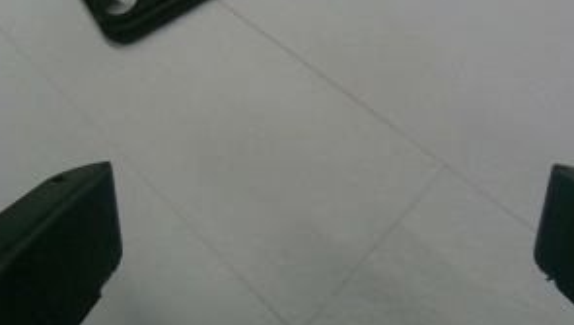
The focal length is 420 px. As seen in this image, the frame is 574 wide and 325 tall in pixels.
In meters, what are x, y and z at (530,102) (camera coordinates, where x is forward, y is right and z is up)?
(0.187, 0.108, 0.027)

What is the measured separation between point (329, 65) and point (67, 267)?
0.159 meters

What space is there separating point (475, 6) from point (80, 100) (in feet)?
0.668

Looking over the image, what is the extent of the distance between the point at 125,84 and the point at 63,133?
38mm

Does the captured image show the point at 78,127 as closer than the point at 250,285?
No

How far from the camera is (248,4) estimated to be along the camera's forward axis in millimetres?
224

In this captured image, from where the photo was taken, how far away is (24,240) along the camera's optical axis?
6.3cm

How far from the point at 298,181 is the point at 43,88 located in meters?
0.142

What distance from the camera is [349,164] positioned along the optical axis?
0.607 ft

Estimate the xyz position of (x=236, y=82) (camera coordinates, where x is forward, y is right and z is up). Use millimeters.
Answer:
(206, -25, 39)

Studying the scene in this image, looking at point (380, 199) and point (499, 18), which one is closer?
point (380, 199)

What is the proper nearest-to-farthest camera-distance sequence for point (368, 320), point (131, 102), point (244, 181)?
point (368, 320) < point (244, 181) < point (131, 102)

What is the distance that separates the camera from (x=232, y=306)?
16.8 cm

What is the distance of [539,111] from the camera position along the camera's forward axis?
18.5 centimetres

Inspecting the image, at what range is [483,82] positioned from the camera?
0.193 m

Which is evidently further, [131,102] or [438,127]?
[131,102]

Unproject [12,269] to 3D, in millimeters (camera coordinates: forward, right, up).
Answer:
(60, -39, -15)

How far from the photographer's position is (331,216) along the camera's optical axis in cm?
17.7

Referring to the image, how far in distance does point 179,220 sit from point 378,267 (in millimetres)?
85

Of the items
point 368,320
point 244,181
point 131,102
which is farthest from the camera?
point 131,102

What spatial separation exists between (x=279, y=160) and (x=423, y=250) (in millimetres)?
71

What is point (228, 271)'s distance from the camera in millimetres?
173

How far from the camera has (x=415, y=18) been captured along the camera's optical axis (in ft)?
0.689
